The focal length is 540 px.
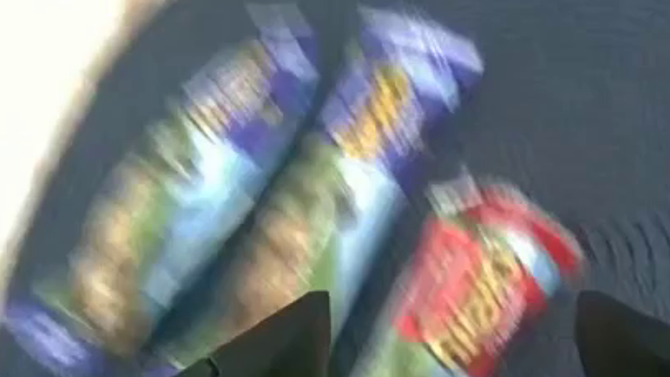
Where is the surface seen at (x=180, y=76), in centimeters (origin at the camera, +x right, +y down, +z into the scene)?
(-5.9, -4.3, 22.1)

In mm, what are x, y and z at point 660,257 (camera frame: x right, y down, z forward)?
(91, 19, 139)

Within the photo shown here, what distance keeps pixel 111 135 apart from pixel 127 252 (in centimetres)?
6.8

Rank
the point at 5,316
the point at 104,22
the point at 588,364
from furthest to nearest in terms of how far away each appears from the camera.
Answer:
the point at 104,22, the point at 5,316, the point at 588,364

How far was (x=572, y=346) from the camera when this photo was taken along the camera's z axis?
136mm

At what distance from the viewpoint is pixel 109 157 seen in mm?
214

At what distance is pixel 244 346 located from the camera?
3.16 inches

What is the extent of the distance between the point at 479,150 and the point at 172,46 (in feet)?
0.440

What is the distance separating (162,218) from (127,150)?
5.2 cm

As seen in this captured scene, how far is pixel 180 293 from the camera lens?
0.178 m

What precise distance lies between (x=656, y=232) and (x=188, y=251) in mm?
140

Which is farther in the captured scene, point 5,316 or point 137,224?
point 5,316

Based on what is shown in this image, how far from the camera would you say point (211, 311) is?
17.3cm

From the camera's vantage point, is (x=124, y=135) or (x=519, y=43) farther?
(x=124, y=135)

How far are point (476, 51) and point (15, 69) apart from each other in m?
0.206

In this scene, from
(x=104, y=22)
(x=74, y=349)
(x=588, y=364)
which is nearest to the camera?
(x=588, y=364)

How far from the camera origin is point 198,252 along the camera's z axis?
17.6cm

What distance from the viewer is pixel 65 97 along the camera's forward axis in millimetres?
244

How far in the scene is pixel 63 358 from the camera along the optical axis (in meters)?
0.167

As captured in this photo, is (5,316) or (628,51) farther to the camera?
(5,316)

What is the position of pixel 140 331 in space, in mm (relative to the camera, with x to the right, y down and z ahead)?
(-60, 45, 173)

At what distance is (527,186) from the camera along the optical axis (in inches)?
6.24

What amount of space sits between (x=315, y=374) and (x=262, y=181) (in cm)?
10.0
